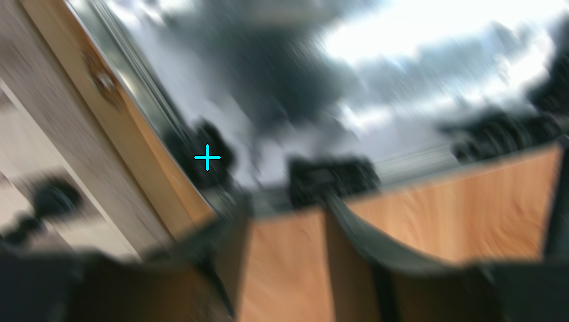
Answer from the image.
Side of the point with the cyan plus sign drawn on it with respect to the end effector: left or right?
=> left
